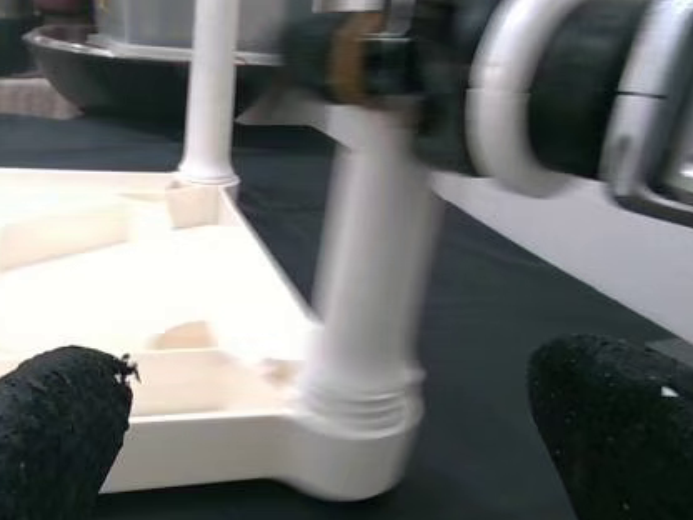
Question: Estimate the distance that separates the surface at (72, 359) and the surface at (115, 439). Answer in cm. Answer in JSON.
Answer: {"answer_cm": 1.4}

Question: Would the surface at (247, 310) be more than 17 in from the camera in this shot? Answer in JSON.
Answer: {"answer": false}

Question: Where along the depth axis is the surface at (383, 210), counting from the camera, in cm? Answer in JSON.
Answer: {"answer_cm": 22.2}

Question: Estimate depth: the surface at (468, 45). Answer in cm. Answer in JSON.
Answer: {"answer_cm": 17.9}

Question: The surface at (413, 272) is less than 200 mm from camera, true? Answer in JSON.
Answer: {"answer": false}

